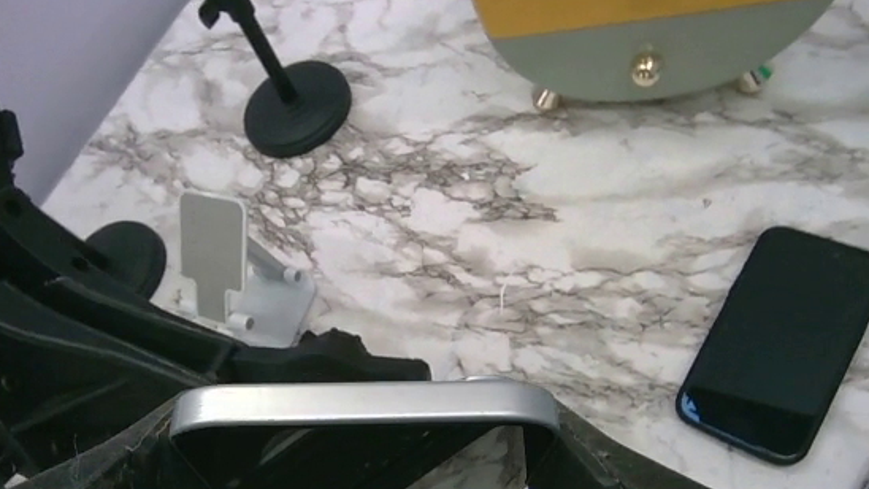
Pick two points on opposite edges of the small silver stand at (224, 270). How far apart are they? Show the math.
Real size ≈ 9.3 cm
Endpoints: (181, 270), (300, 270)
Apparent size = 300 - 181 = 119 px
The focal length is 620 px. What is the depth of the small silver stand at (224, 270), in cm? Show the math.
Distance from the camera = focal length · real size / apparent size = 620 · 9.3 / 119 = 48.5 cm
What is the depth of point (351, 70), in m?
0.621
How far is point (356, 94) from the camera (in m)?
0.604
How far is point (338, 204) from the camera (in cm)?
55.3
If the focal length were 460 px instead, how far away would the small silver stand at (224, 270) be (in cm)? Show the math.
Distance from the camera = focal length · real size / apparent size = 460 · 9.3 / 119 = 35.9 cm
